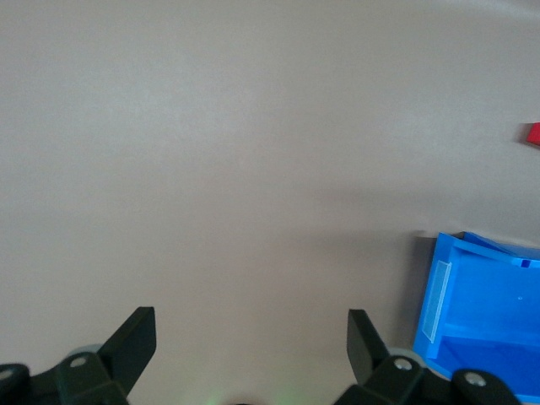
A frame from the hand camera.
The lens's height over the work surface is 61.5 cm.
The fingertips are 46.4 cm off the work surface.
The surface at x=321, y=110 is 0.0 cm above the work surface.
